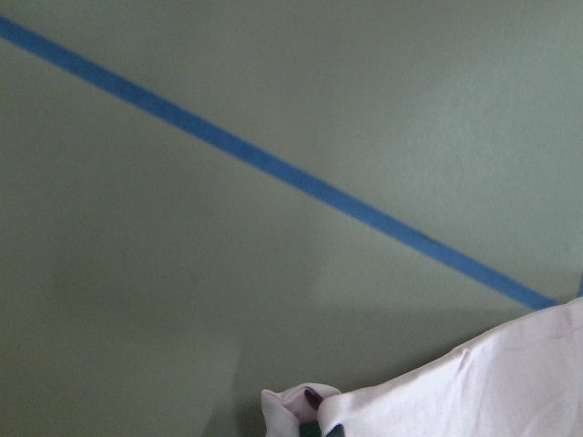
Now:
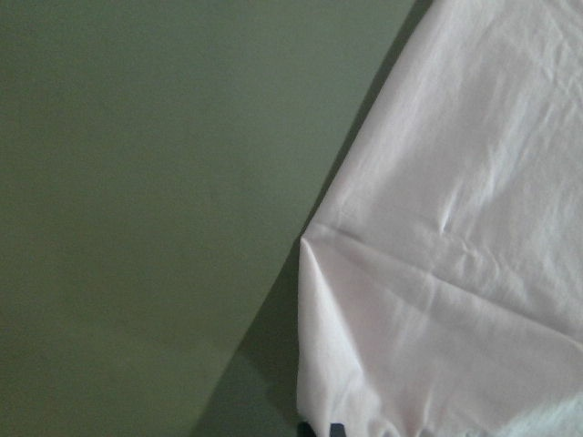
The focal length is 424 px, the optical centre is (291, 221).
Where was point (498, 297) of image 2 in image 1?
out of view
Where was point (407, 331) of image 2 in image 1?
out of view
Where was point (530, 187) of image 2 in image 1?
out of view
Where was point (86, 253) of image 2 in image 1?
out of view
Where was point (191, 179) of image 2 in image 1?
out of view
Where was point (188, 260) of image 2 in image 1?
out of view
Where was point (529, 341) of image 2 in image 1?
out of view
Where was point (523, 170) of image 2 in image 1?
out of view
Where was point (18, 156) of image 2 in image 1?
out of view
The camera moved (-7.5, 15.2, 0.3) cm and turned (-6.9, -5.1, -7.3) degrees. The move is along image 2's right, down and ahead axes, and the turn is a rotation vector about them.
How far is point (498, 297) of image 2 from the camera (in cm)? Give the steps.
Match in image 1: out of view, so can't triangulate
Estimated depth ~ 20.0 cm
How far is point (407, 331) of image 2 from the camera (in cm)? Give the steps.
Match in image 1: out of view, so can't triangulate
Estimated depth ~ 19.5 cm
